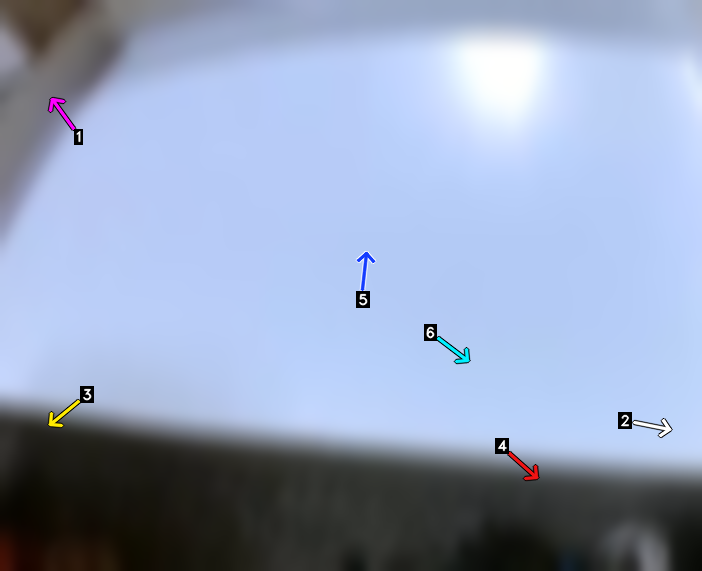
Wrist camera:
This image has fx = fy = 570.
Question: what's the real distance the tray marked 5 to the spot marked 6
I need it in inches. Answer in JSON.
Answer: {"result_in": 1.9}

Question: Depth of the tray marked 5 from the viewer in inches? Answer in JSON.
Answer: {"result_in": 6.9}

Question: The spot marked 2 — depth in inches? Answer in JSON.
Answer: {"result_in": 4.8}

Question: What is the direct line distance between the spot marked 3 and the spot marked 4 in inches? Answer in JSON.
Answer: {"result_in": 5.5}

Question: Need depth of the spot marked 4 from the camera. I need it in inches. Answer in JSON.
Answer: {"result_in": 4.1}

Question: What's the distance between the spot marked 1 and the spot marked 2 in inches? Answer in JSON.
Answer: {"result_in": 13.3}

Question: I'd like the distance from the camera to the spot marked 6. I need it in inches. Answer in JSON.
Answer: {"result_in": 5.8}

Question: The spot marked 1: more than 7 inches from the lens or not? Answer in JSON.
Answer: {"result": true}

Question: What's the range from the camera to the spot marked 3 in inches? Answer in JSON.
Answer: {"result_in": 6.0}

